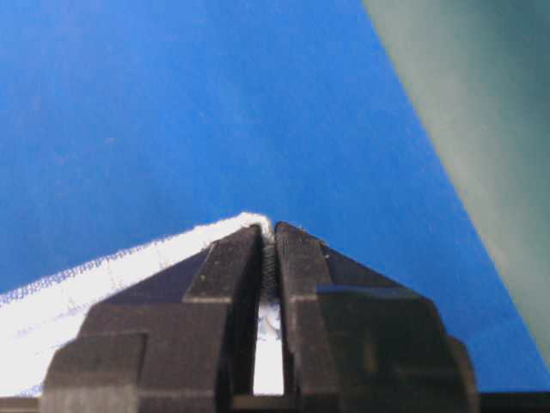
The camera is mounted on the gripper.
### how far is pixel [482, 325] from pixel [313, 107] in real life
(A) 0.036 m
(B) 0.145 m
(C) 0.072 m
B

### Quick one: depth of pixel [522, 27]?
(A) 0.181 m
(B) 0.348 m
B

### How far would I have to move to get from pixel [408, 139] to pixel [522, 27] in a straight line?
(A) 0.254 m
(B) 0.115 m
B

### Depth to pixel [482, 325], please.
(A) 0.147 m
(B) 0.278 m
B

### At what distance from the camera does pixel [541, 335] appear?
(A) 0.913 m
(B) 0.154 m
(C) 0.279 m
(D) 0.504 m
C

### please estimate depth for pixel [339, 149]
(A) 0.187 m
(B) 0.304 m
B

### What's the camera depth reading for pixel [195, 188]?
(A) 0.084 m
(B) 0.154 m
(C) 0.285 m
C

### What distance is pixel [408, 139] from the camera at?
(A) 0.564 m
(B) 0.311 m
B

